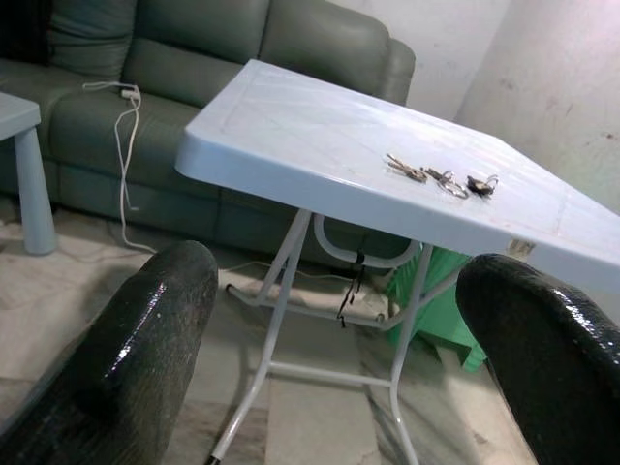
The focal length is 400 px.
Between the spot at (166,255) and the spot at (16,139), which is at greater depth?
The spot at (16,139)
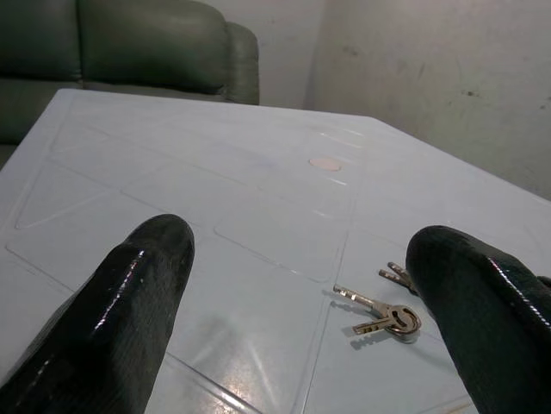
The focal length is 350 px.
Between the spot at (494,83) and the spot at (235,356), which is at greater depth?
The spot at (494,83)
